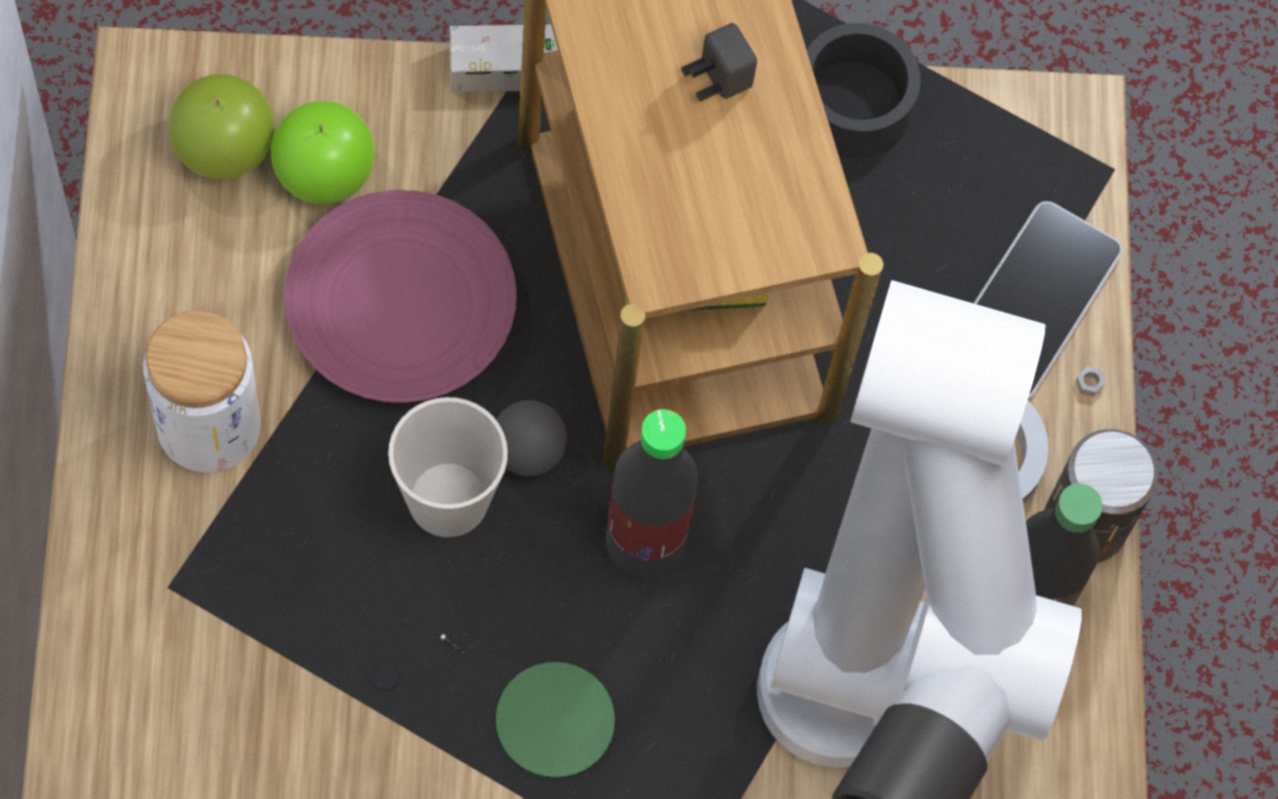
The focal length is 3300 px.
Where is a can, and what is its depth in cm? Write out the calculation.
Location: (1113, 480)
Endpoints: (1064, 469), (1141, 513)
Size in the image = √((1141 - 1064)² + (513 - 469)²) = 89 px
Real size ≈ 6.4 cm
Distance from the camera = focal length · real size / size in the image = 3300 · 6.4 / 89 = 237.3 cm
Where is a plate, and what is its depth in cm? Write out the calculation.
Location: (399, 296)
Endpoints: (285, 296), (515, 296)
Size in the image = 515 - 285 = 230 px
Real size ≈ 17.6 cm
Distance from the camera = focal length · real size / size in the image = 3300 · 17.6 / 230 = 252.5 cm
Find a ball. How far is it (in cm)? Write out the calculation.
Location: (532, 437)
Endpoints: (526, 400), (540, 474)
Size in the image = √((540 - 526)² + (474 - 400)²) = 75 px
Real size ≈ 5.6 cm
Distance from the camera = focal length · real size / size in the image = 3300 · 5.6 / 75 = 246.4 cm
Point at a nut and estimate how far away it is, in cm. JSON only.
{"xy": [1093, 375], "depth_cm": 255.7}
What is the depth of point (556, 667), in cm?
244.8
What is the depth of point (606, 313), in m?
2.398
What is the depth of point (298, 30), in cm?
341.7
